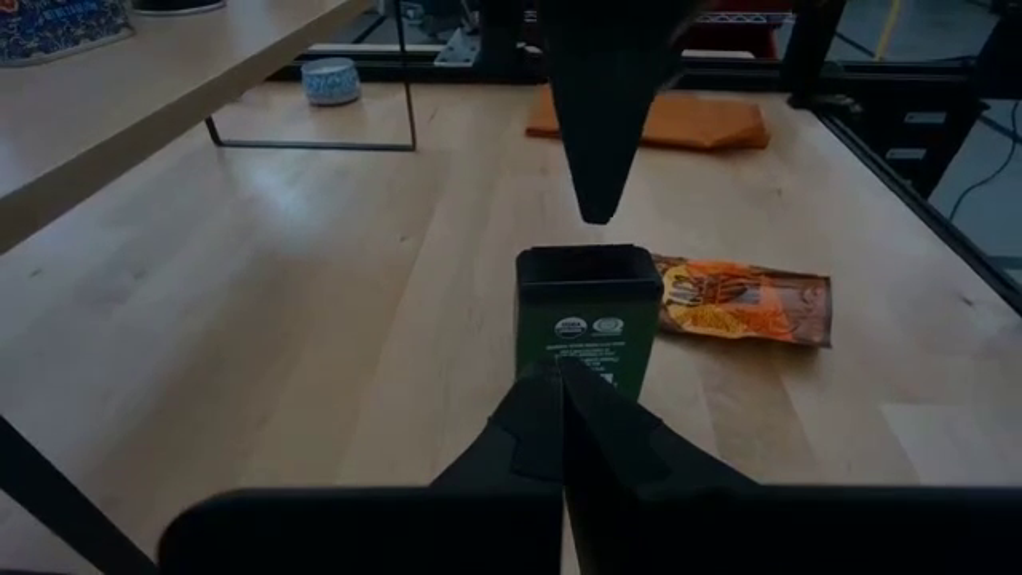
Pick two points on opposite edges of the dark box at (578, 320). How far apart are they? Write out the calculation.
Actual span ≈ 5.8 cm
Edge pixels: (517, 320), (659, 322)
Apparent span = √((659 − 517)² + (322 − 320)²) = 142 px
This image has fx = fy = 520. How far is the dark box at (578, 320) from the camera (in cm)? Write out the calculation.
Distance = focal length × actual span / apparent span = 520 × 5.8 / 142 = 21.2 cm
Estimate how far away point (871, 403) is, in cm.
25.7
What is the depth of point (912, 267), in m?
0.34
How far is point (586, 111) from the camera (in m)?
0.16
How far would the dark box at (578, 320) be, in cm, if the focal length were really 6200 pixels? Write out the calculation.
Distance = focal length × actual span / apparent span = 6200 × 5.8 / 142 = 253.2 cm
